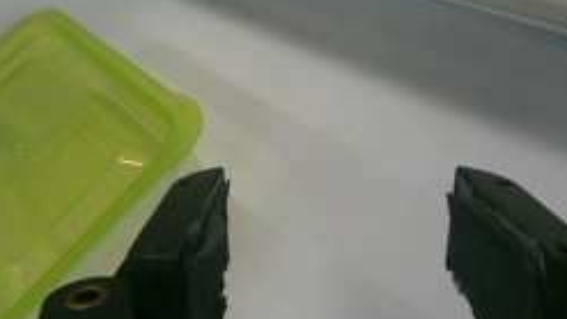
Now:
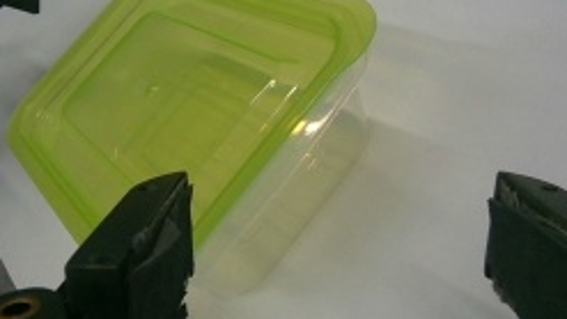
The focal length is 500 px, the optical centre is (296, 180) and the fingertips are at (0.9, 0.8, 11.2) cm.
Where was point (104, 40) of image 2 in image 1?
out of view
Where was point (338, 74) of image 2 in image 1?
[171, 163]
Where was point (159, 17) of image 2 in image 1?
[37, 66]
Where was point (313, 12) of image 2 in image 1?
[157, 102]
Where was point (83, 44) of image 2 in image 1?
out of view
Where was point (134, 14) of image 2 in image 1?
[16, 58]
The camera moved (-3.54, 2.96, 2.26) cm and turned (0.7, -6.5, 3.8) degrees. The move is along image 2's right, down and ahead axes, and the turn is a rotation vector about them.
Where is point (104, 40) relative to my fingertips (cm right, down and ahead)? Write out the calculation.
Same point in image 1: out of view, so can't triangulate
Depth ≈ 22.6 cm
Right of the camera = (x - centre x) · depth / focal length = (104 - 296) · 22.6 / 500 = -8.7 cm
Down from the camera = (y - centre y) · depth / focal length = (40 - 180) · 22.6 / 500 = -6.3 cm
Offset = (right, down, depth) - fingertips = (-8.7, -6.3, 22.6) - (0.9, 0.8, 11.2) = (-9.6, -7.1, 11.4) cm
Between the fingers? no
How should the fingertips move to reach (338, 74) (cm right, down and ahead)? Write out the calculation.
Same point in image 1: (171, 163)
Lens distortion: small
Corrected for the turn = (171, 163) rotated by (-0.7, 6.5, -3.8) degrees = (229, 176)
Parallax in x = 229 - 338 = -109 px
Pixels from centre = 229 - 296 = -67 px
Depth = (focal length · move right - pixels from centre · move ahead) / parallax = (500 · (-3.54) - (-67) · 2.26) / (-109) = (-1770 - (-151.42)) / (-109) = -1618.58 / (-109) = 14.8 cm
Right of the camera = (x - centre x) · depth / focal length = (338 - 296) · 14.8 / 500 = 1.2 cm
Down from the camera = (y - centre y) · depth / focal length = (74 - 180) · 14.8 / 500 = -3.1 cm
Offset = (right, down, depth) - fingertips = (1.2, -3.1, 14.8) - (0.9, 0.8, 11.2) = (0.3, -3.9, 3.6) cm
Between the fingers? no
